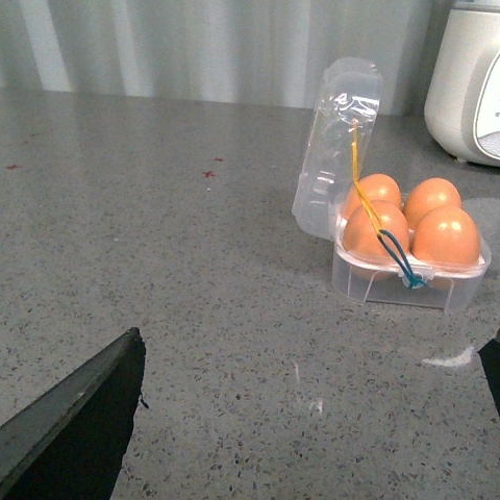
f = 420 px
how far do I still have to push forward to be even with the egg at x=447, y=239
Reply in plain English.
Answer:
14.2 cm forward.
In which direction and by how much should the end effector translate sideways to align with the egg at x=447, y=239? Reply in plain English.
Answer:
Probably 9.3 cm to the right.
